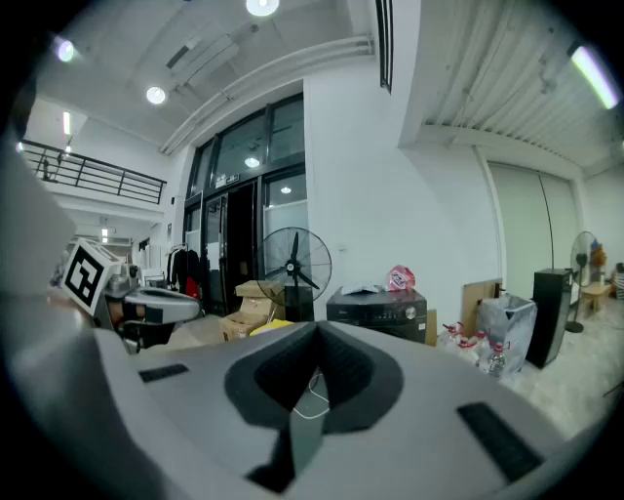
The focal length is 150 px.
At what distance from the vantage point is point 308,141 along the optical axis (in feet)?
5.940

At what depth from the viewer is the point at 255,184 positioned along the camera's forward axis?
2.371 meters

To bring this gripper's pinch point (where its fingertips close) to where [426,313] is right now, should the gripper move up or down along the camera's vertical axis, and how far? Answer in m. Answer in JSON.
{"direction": "down", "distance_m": 0.313}

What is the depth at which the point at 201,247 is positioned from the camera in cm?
277.8

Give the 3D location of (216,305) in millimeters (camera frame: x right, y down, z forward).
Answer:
(-2000, 1150, 2584)

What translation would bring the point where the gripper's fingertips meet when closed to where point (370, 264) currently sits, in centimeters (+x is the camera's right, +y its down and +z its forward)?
(60.4, 10.9, 139.9)

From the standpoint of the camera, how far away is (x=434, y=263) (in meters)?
1.290

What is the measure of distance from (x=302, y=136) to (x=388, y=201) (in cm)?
200.8

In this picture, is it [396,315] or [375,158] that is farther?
[375,158]

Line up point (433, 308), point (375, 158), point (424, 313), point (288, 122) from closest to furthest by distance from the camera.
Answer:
point (424, 313), point (433, 308), point (375, 158), point (288, 122)

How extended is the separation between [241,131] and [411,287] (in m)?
4.514

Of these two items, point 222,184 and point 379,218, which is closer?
point 379,218

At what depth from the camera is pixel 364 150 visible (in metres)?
1.567

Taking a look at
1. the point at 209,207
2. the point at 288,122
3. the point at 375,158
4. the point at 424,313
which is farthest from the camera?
the point at 209,207

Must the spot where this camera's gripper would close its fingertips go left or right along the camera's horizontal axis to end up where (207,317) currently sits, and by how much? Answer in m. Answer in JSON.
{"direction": "left", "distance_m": 2.194}

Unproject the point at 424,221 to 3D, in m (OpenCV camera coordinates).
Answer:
(1.165, -0.294, 1.342)

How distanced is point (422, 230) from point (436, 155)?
0.980 m

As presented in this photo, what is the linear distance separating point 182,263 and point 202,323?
1261 millimetres

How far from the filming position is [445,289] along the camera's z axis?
1.234m

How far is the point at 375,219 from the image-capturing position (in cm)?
151.0

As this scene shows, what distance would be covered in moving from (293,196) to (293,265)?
1316mm

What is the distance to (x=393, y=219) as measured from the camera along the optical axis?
1450 millimetres

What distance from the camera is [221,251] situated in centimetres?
256.6

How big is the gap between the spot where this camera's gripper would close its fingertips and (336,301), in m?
0.865

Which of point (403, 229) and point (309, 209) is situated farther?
point (309, 209)

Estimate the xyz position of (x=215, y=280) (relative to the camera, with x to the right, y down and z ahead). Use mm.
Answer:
(-2008, 647, 2636)

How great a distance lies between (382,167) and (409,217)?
656mm
